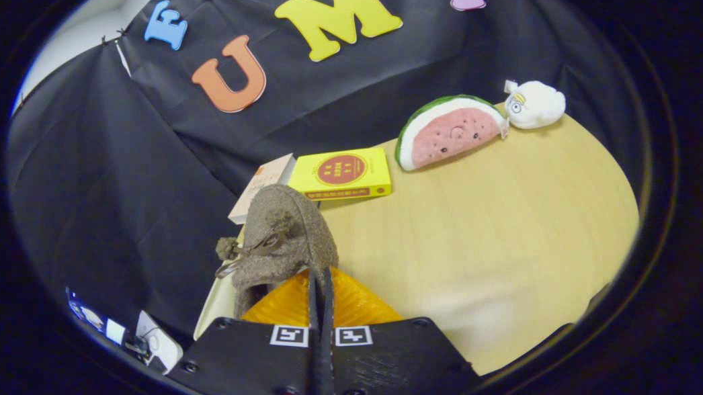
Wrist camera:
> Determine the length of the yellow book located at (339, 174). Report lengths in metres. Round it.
0.26 metres.
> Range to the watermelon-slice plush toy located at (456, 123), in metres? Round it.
0.43 metres.
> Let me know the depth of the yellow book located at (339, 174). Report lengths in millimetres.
544 millimetres.
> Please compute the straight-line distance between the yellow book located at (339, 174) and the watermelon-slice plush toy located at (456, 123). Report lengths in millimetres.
323 millimetres.
